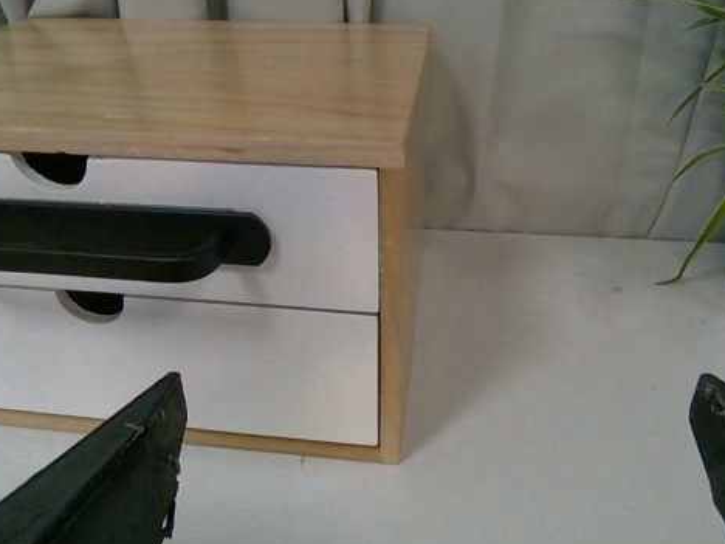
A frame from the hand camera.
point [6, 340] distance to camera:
373mm.
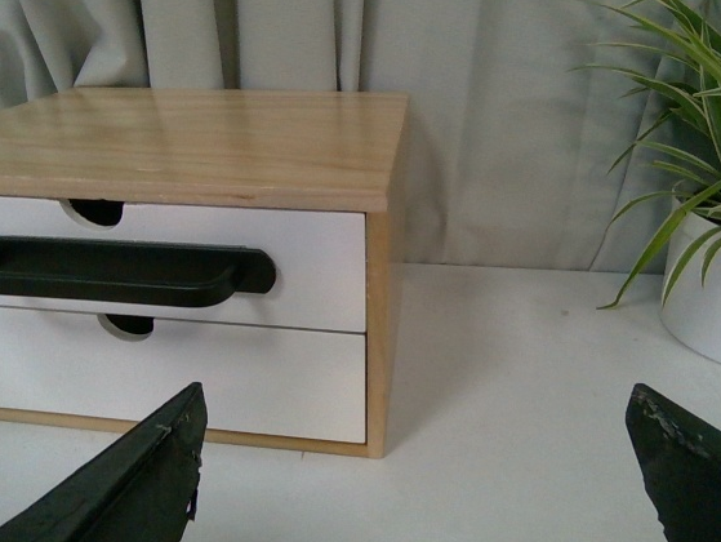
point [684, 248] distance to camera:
459mm.
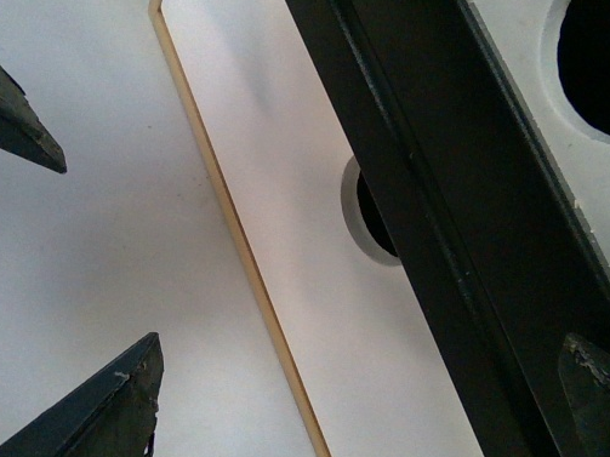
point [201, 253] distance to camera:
249mm.
